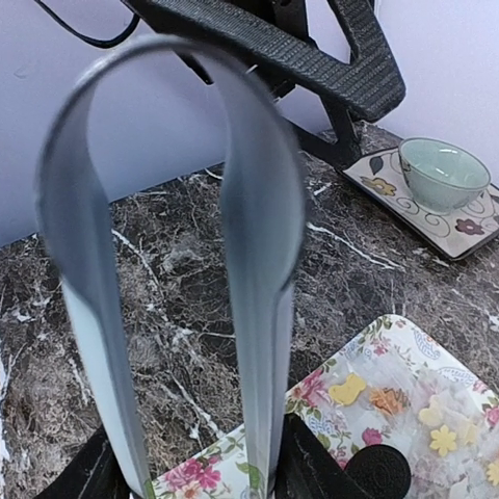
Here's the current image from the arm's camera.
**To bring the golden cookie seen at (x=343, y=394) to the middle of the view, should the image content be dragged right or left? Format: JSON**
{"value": "left"}

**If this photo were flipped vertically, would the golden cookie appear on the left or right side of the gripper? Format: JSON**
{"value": "right"}

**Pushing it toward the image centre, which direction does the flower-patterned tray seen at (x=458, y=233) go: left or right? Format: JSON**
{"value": "left"}

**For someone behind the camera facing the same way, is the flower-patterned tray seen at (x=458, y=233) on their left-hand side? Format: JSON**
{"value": "no"}

